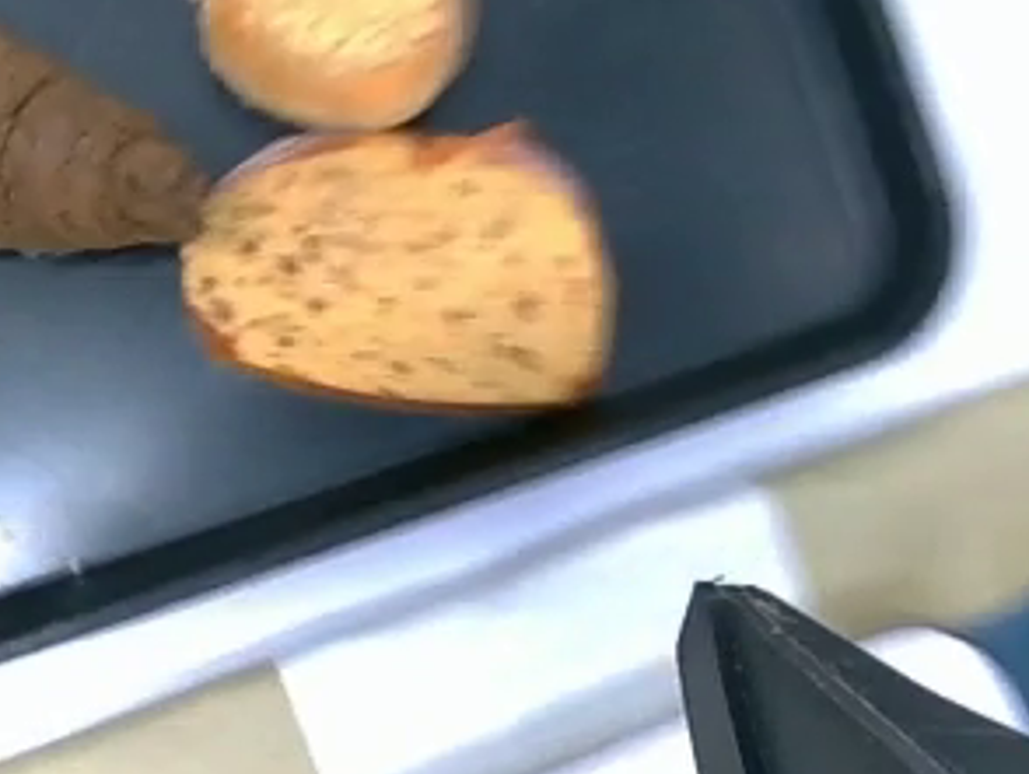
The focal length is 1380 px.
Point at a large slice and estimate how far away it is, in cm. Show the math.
Pixel: (428, 271)
Endpoints: (183, 267), (607, 267)
Apparent size = 607 - 183 = 424 px
Real size ≈ 10.8 cm
Depth = focal length · real size / apparent size = 1380 · 10.8 / 424 = 35.2 cm
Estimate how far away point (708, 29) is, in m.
0.38
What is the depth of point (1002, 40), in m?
0.40
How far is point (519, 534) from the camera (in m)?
0.37
